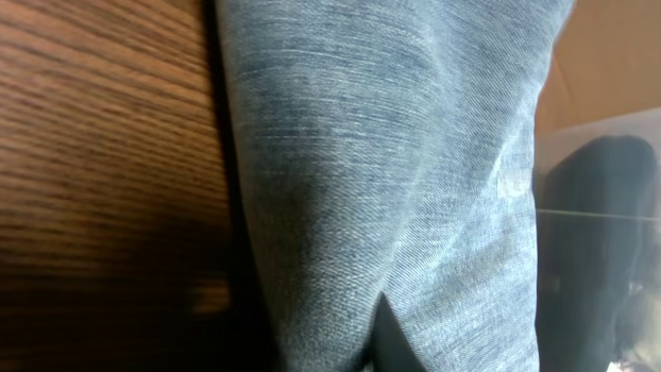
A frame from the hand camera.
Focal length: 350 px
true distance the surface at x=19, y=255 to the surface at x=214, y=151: 0.046 metres
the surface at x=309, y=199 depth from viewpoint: 0.081 metres
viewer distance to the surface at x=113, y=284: 0.076 metres
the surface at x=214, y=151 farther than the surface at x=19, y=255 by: 0.030 metres
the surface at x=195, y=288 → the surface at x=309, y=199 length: 0.039 metres
